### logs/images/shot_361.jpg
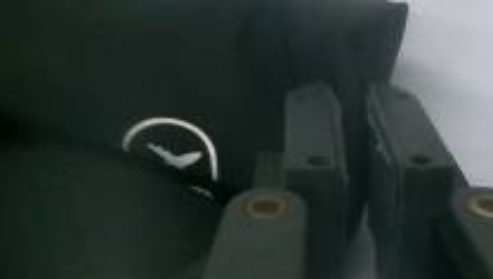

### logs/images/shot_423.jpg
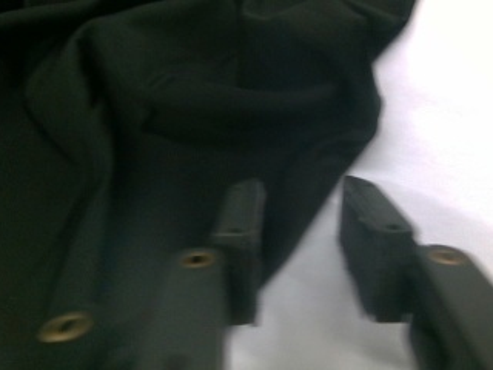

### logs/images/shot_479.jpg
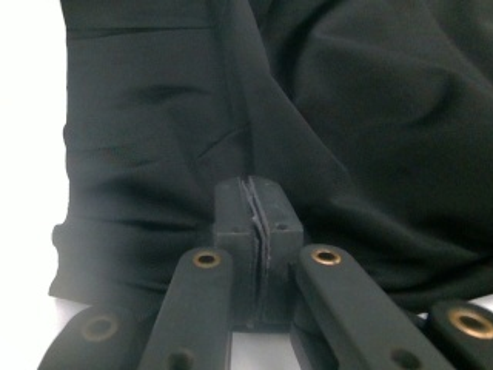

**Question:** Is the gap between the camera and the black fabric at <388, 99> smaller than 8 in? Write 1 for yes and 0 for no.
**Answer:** 1

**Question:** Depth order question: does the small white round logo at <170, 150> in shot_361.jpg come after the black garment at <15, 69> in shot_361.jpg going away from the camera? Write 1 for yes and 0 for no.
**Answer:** 0

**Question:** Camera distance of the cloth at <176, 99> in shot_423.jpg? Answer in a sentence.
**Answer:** The cloth at <176, 99> in shot_423.jpg lies at roughly 5.0 in from the camera.

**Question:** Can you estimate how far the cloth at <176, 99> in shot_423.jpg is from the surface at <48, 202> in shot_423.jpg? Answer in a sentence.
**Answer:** The real-world distance between the surface at <48, 202> in shot_423.jpg and the cloth at <176, 99> in shot_423.jpg is approximately 2.3 in.

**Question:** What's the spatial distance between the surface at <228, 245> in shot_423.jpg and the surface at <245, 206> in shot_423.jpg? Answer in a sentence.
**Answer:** distance from the surface at <228, 245> in shot_423.jpg to the surface at <245, 206> in shot_423.jpg is roughly 0.6 in

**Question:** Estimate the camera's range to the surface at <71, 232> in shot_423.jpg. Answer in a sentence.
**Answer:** Seen from the camera, the surface at <71, 232> in shot_423.jpg lies at a depth of 4.4 in.

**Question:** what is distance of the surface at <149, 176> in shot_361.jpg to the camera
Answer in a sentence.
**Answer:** Along the camera's viewing axis, the surface at <149, 176> in shot_361.jpg is 4.8 in out.

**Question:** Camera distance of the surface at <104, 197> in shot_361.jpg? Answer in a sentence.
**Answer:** The distance between the camera and the surface at <104, 197> in shot_361.jpg comes out to 4.9 in.

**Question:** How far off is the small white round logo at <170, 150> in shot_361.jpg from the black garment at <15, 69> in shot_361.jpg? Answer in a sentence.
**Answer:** In the real scene, the black garment at <15, 69> in shot_361.jpg and the small white round logo at <170, 150> in shot_361.jpg are separated by 2.9 in, point to point.

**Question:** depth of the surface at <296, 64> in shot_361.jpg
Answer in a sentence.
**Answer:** The distance between the camera and the surface at <296, 64> in shot_361.jpg comes out to 5.0 in.

